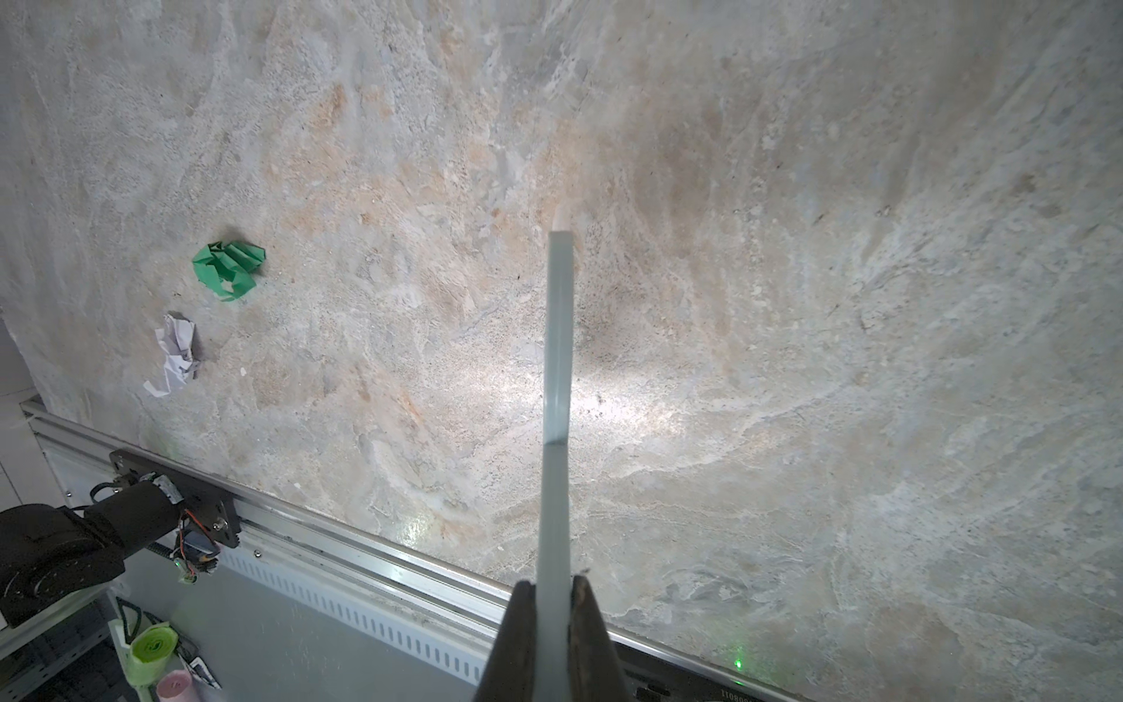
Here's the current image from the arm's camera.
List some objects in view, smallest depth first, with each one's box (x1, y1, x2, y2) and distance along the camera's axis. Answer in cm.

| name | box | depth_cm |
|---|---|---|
| green crumpled paper | [192, 242, 266, 301] | 29.1 |
| white crumpled paper | [143, 314, 198, 397] | 35.9 |

